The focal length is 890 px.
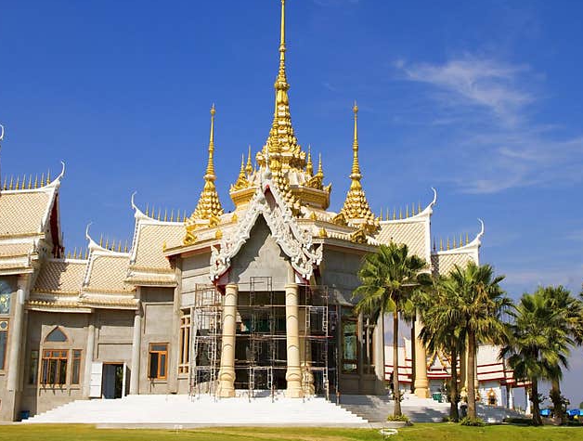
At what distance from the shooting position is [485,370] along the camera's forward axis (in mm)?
50549

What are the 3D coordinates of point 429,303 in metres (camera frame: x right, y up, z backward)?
(5.98, -3.59, -38.79)

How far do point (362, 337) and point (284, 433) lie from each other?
14124 millimetres

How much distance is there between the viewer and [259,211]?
39237mm

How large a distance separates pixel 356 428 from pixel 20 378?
2260cm

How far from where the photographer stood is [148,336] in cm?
4776

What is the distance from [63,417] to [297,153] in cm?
1924

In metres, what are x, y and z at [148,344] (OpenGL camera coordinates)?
(-7.62, -6.66, -47.54)

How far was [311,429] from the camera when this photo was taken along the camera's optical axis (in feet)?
104

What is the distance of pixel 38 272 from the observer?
49.9 metres

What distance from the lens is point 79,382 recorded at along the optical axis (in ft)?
158

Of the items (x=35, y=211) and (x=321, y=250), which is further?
(x=35, y=211)

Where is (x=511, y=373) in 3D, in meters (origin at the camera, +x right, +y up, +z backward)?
(12.49, -8.72, -50.89)

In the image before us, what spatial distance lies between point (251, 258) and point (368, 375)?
926 cm

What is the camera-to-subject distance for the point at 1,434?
2906 cm

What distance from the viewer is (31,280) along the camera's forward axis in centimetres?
4868

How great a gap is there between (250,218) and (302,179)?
9.88 m

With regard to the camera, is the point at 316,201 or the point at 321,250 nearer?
the point at 321,250

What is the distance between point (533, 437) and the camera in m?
34.0

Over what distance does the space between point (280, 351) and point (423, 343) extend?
6948 mm
